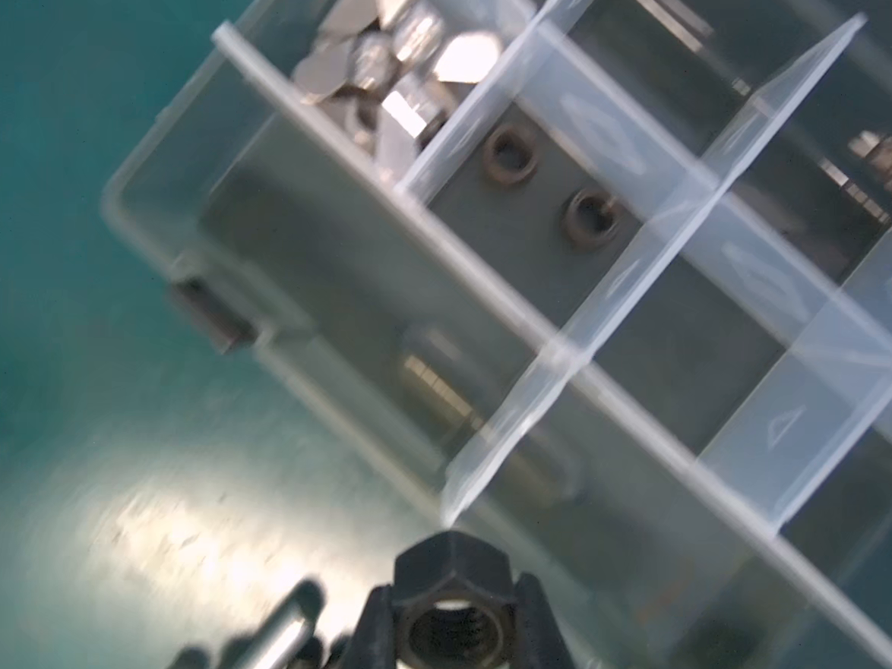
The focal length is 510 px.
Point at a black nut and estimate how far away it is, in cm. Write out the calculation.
Location: (450, 575)
Opposite edges: (395, 611), (513, 599)
Apparent size = √((513 − 395)² + (611 − 599)²) = 119 px
Real size ≈ 1.9 cm
Distance = focal length × real size ÷ apparent size = 510 × 1.9 ÷ 119 = 8.1 cm
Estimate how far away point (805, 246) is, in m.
0.202
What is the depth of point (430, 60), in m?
0.177
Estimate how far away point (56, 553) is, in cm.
21.1
